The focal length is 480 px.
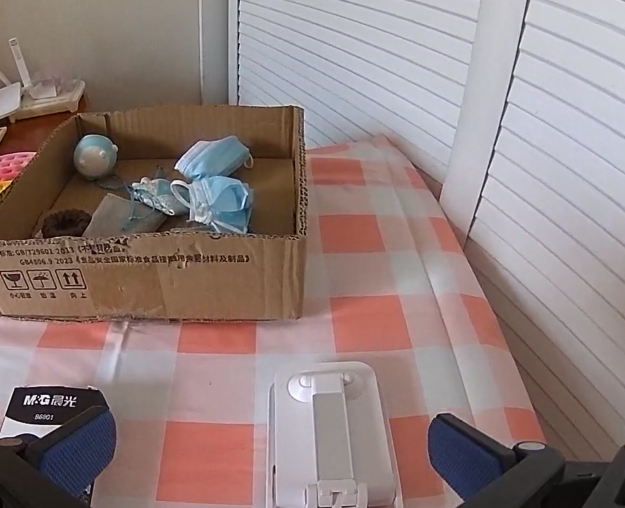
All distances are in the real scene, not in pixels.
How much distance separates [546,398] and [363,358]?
0.230 m

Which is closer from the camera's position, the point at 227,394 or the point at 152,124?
the point at 227,394

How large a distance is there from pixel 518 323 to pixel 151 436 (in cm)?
35.6

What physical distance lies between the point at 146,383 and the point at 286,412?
100 millimetres

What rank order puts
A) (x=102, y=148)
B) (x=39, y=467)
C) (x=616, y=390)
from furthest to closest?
(x=102, y=148)
(x=616, y=390)
(x=39, y=467)

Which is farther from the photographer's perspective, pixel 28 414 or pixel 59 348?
pixel 59 348

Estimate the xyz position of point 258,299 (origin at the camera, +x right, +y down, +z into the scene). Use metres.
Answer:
(-0.038, 0.032, 0.338)

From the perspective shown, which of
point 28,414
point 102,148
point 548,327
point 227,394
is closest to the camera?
point 28,414

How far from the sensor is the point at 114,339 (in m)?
0.333

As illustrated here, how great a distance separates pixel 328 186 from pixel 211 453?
0.317 meters

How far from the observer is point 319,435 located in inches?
10.08

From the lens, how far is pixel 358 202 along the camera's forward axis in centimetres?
49.1

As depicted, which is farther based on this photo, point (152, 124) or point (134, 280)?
point (152, 124)

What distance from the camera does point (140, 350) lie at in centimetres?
32.8

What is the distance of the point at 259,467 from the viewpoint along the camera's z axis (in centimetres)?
26.5

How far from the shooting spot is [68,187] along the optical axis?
1.532 ft

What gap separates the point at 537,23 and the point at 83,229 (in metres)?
0.422

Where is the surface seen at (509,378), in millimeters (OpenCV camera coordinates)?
(144, 86, 324)

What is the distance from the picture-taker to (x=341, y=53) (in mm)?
677

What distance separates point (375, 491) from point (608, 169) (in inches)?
11.39

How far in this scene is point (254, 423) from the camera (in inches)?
11.43

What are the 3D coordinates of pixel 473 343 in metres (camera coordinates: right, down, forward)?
(0.121, 0.065, 0.348)

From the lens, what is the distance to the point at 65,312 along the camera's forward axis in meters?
0.335
